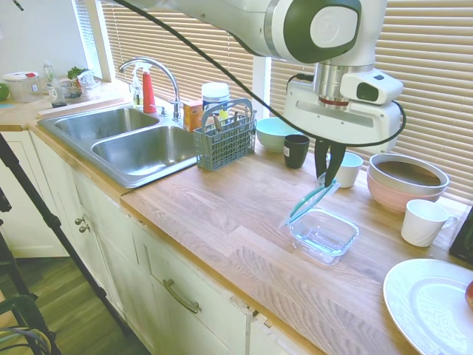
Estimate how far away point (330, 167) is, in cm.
51.4
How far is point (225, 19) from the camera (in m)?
0.410
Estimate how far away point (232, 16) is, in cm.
41.2
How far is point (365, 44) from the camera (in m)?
0.391
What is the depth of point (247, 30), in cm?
41.6
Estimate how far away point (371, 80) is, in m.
0.394
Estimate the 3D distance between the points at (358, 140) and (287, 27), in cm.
20.9
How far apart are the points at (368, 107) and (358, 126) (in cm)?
3.7
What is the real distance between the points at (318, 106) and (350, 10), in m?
0.163
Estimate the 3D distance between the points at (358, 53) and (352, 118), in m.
0.095
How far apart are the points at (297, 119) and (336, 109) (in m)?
0.079
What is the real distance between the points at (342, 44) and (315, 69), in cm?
8.8
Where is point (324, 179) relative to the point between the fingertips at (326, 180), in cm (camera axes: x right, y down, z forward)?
-0.7, -0.3, -1.3
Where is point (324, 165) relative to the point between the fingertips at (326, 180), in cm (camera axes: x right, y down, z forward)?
-1.0, -2.9, -2.2
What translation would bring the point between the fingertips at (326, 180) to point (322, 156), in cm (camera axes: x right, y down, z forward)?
-1.5, -4.4, -2.8
